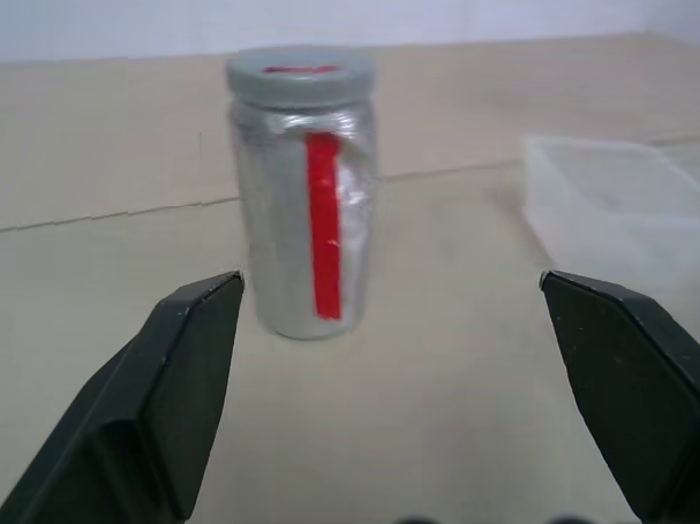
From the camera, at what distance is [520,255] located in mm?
256

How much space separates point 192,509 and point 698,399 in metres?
0.076

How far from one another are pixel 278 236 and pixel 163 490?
11.9 centimetres

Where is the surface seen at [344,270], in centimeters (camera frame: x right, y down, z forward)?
(-0.2, 0.3, 18.8)

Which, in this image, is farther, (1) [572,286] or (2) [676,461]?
(1) [572,286]

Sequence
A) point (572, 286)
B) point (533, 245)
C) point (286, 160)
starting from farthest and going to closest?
point (533, 245) > point (286, 160) > point (572, 286)

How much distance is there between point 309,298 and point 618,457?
130 millimetres

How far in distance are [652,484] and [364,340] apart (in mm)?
143

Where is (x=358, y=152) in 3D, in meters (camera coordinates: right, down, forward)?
(0.003, -0.040, 0.165)

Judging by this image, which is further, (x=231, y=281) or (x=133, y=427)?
(x=231, y=281)

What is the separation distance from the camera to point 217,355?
0.279 feet

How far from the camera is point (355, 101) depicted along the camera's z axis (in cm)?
15.6

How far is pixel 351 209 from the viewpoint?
0.175 metres

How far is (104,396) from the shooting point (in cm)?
6.1

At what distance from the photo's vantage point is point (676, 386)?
63mm

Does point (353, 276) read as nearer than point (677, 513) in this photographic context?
No

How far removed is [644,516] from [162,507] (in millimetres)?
74

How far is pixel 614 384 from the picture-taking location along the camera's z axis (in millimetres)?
77

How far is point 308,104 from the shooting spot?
15.0 centimetres

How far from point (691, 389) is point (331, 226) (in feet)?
0.421

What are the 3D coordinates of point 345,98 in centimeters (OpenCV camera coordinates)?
(-0.1, -5.5, 15.3)

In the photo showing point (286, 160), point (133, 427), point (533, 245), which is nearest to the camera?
point (133, 427)

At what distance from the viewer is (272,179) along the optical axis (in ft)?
0.536
